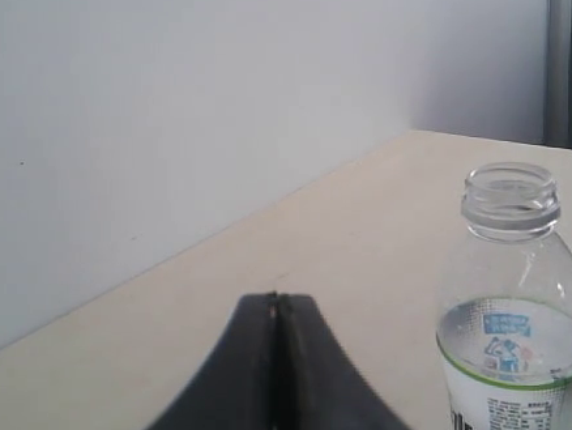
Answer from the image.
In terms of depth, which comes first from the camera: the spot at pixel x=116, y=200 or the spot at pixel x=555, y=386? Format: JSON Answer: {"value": "spot at pixel x=555, y=386"}
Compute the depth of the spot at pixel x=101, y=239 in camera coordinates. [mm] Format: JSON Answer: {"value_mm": 676}
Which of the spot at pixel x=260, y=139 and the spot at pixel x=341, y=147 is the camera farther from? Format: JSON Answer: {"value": "spot at pixel x=341, y=147"}
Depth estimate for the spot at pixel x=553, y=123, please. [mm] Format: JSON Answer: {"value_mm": 1446}
